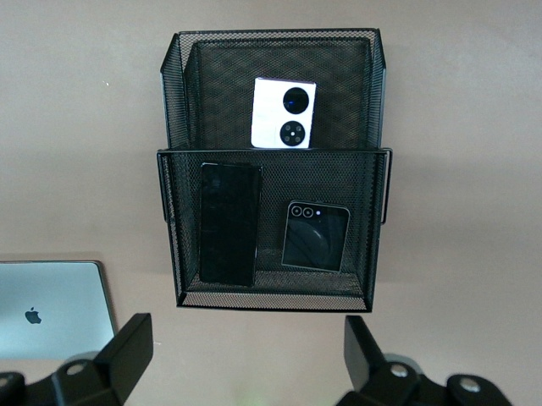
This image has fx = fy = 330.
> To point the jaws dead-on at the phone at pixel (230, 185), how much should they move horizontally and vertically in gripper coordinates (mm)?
35 to the left and 56 up
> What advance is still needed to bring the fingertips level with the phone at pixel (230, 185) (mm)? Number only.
220
